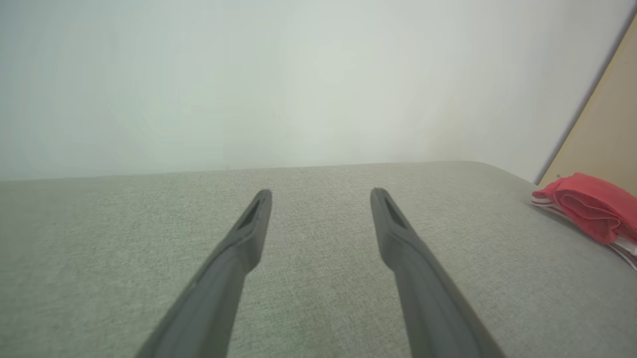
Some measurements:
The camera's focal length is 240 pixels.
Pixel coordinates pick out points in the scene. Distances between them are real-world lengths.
### Measure point (485, 19) to point (68, 186), straight line.
81.7 centimeters

### How far do you reckon point (420, 195) is from point (316, 116)?
I get 27.6 centimeters.

### How much more distant than point (420, 195) is point (436, 140)?
32.6 centimeters more distance.

### which is deeper point (204, 89) or point (152, 216)
Farther: point (204, 89)

### From where this photo was taken, how far away is point (485, 19)?
Close to 54.5 centimeters.

### Less than 9 centimeters between the lens and point (68, 186)? (Y/N)
N

